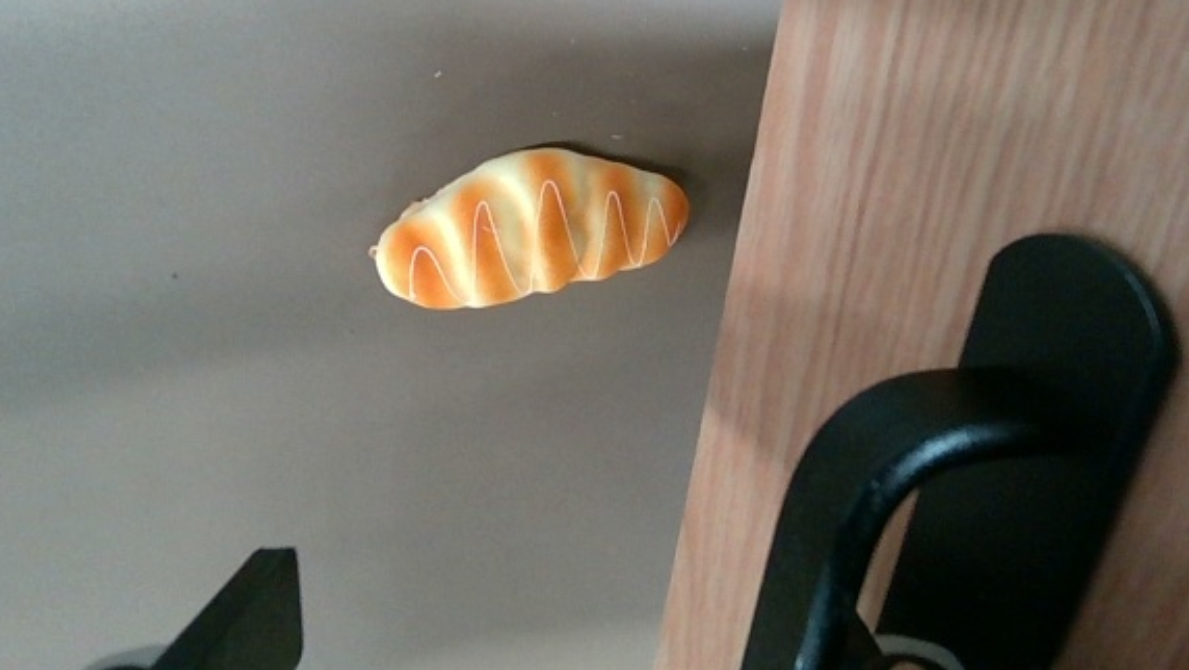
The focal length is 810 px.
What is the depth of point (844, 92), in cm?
15.7
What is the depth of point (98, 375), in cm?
34.1
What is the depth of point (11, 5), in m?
0.286
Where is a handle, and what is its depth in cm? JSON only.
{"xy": [1063, 354], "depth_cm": 11.4}
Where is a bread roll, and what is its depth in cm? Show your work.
Pixel: (533, 225)
Endpoints: (375, 263), (677, 185)
Apparent size = sqrt((677 - 375)**2 + (263 - 185)**2) = 312 px
True size ~ 13.3 cm
Distance = focal length * true size / apparent size = 810 * 13.3 / 312 = 34.5 cm
